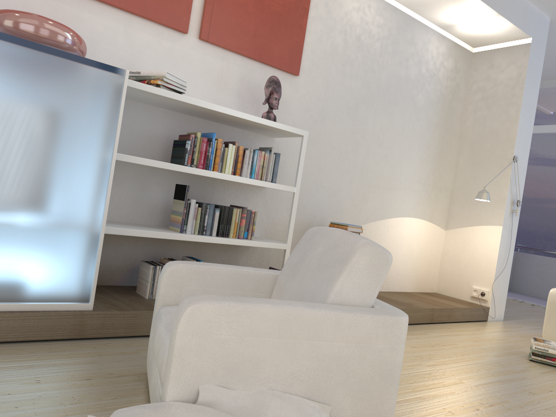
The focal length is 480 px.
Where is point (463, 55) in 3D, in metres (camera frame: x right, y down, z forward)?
(2.26, -1.86, 5.86)

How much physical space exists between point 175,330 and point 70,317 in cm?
137

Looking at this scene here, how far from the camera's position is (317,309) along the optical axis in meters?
1.72

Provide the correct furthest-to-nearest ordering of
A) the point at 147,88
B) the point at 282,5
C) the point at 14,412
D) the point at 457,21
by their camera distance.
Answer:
the point at 457,21, the point at 282,5, the point at 147,88, the point at 14,412

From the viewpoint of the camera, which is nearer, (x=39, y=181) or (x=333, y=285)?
(x=333, y=285)

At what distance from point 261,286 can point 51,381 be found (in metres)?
1.04

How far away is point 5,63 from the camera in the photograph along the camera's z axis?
94.2 inches

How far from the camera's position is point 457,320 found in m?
5.05

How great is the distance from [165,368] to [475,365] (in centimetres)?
263

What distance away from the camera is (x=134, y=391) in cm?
216

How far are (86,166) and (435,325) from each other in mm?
3600

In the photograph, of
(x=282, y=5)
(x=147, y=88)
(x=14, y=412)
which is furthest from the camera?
(x=282, y=5)

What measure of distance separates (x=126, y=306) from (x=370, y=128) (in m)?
3.12

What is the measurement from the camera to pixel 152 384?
6.47 feet

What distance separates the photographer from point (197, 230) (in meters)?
3.45

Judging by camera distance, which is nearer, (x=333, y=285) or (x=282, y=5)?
(x=333, y=285)

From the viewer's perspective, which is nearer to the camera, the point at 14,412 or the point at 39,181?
the point at 14,412

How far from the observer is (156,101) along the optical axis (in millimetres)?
3360

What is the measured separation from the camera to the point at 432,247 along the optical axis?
586cm

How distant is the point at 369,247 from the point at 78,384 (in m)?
1.42

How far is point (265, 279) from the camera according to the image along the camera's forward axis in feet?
8.07

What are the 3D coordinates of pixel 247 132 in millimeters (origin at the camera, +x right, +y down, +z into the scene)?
(-261, -648, 4093)

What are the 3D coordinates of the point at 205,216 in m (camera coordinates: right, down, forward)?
(-0.52, 0.06, 3.49)
